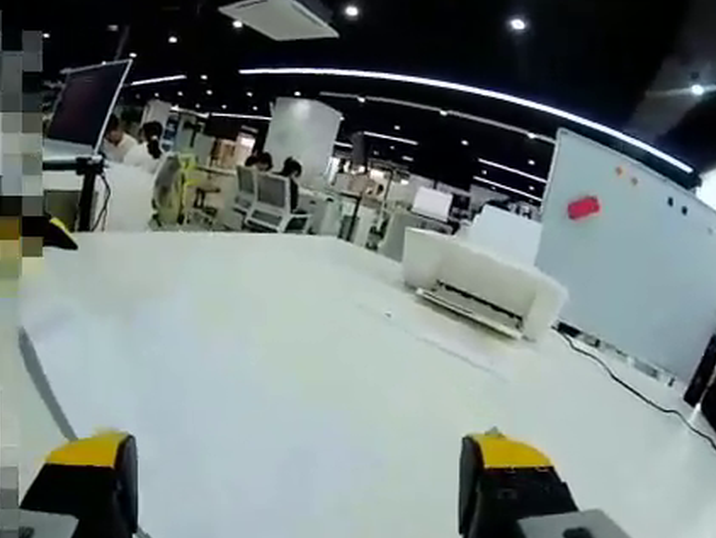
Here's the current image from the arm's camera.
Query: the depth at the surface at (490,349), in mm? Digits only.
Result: 628
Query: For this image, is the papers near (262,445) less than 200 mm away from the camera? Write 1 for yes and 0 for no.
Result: 0
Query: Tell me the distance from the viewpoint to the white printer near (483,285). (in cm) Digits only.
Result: 83.5
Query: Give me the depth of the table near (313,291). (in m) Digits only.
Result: 0.638
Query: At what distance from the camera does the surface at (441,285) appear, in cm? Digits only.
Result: 89.8
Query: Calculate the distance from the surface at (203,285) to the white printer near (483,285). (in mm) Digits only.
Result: 634
